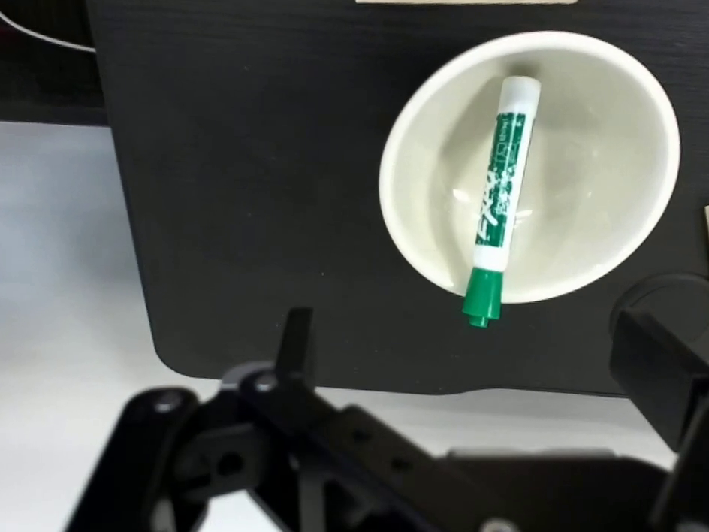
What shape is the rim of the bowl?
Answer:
The bowl's rim is round.
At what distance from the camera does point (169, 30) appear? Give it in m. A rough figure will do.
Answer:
0.27 metres
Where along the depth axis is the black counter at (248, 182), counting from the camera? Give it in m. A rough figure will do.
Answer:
0.32 metres
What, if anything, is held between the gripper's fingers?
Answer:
The gripper is not holding anything.
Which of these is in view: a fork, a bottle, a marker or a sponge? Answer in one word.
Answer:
Marker
